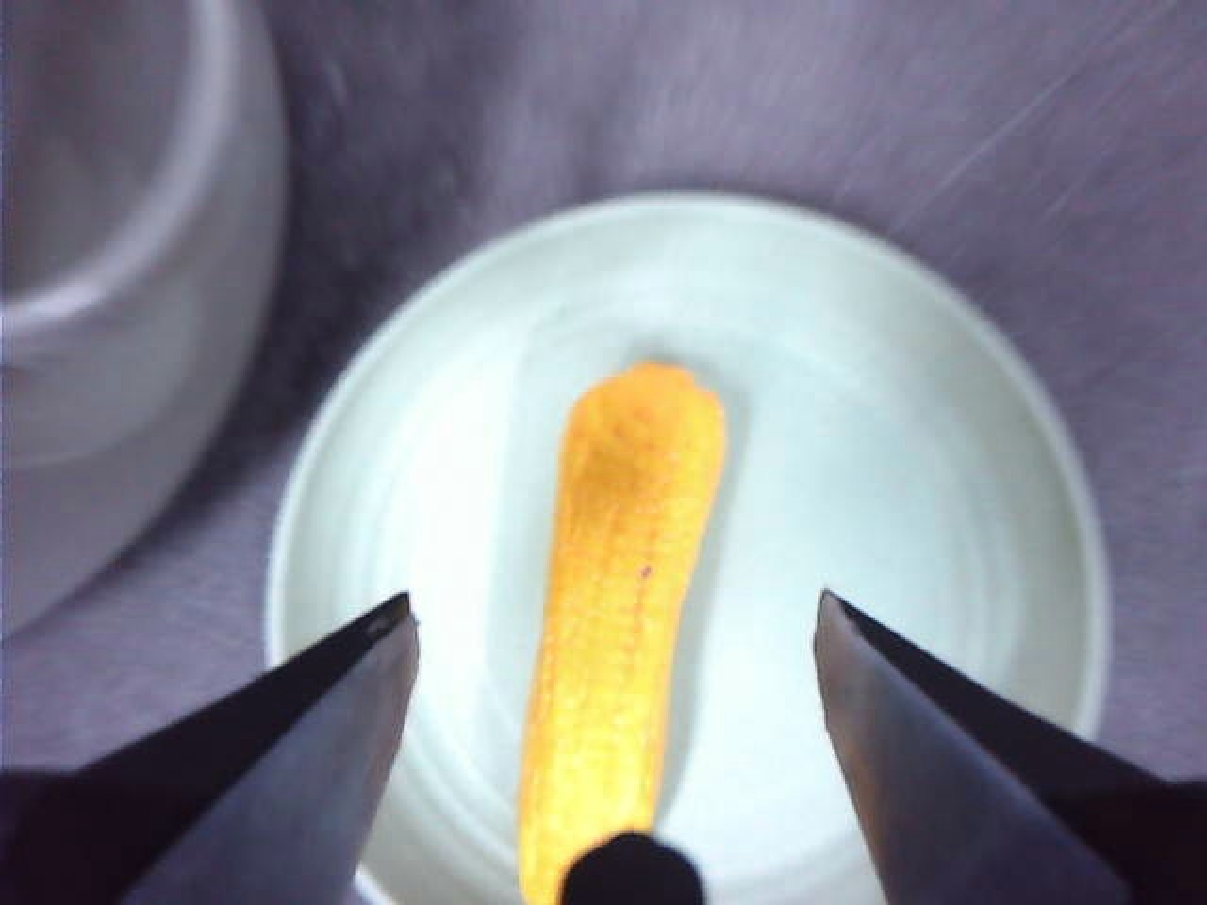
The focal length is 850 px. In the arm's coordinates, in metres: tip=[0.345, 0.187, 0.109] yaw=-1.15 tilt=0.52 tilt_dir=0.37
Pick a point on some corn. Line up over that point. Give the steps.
Corn: at (623, 604)
Going straight down, the gripper lands at: (609, 603)
Error right in the picture ≈ 0.003 m
Error up in the picture ≈ 0.000 m
Picture right, in the arm's axes = (cos(yaw), sin(yaw)) = (cos(-1.15), sin(-1.15)) = (0.408, -0.913)
Picture up, in the arm's axes = (-sin(yaw), cos(yaw)) = (0.913, 0.408)
Move = error right × picture right + error up × picture up = 0.003 × (0.408, -0.913) + 0.000 × (0.913, 0.408) = (0.001, -0.003) m
Target = tip + move = (0.345, 0.187) + (0.001, -0.003) = (0.346, 0.184) m
Distance to move = √(0.001² + (-0.003)²) = 0.003 m
Lined up before the move (within 0.02 m)? 0.003 < 0.02, so yes
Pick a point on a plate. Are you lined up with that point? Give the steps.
Plate: at (906, 417)
Going straight down, the gripper lands at: (609, 603)
Error right in the picture ≈ 0.080 m
Error up in the picture ≈ 0.050 m
Picture right, in the arm's axes = (cos(yaw), sin(yaw)) = (cos(-1.15), sin(-1.15)) = (0.408, -0.913)
Picture up, in the arm's axes = (-sin(yaw), cos(yaw)) = (0.913, 0.408)
Move = error right × picture right + error up × picture up = 0.080 × (0.408, -0.913) + 0.050 × (0.913, 0.408) = (0.078, -0.053) m
Target = tip + move = (0.345, 0.187) + (0.078, -0.053) = (0.423, 0.134) m
Distance to move = √(0.078² + (-0.053)²) = 0.094 m
Lined up (within 0.02 m)? 0.094 ≥ 0.02, so no
